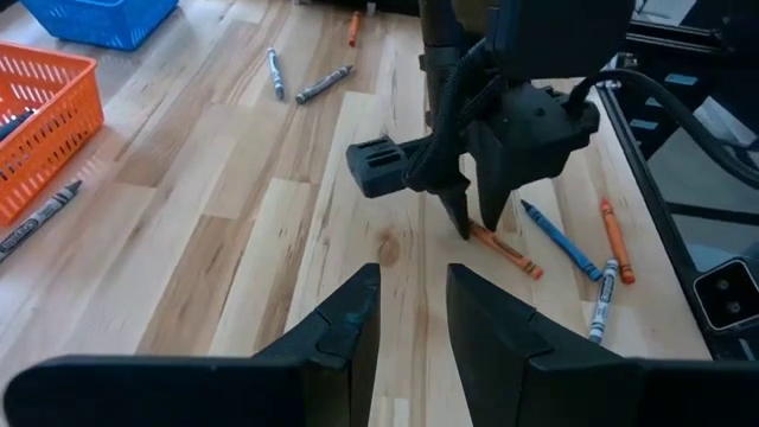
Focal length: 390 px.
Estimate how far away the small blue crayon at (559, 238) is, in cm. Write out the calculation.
True size ≈ 9.0 cm
Edge pixels: (523, 200), (599, 279)
Size in pixels = √((599 − 523)² + (279 − 200)²) = 110 px
Distance from the camera = focal length × true size / size in pixels = 390 × 9.0 / 110 = 31.9 cm
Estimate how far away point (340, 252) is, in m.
0.303
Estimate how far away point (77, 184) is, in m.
0.305
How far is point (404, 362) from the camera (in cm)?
25.7
